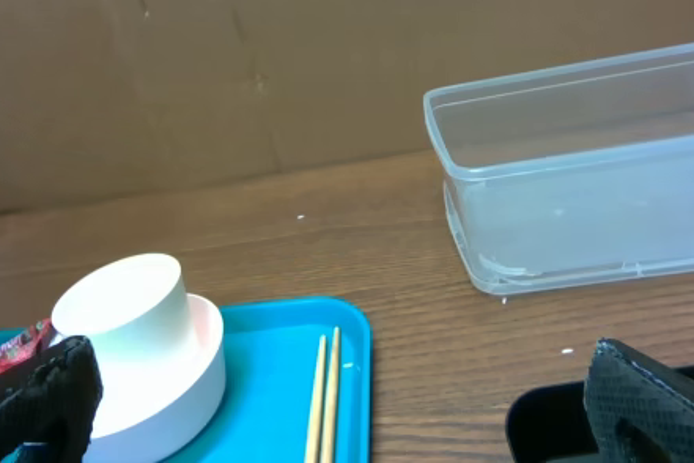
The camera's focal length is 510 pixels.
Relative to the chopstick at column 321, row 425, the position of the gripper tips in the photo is higher.
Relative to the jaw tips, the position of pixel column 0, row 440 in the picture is lower.
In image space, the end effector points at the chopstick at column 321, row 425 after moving down.
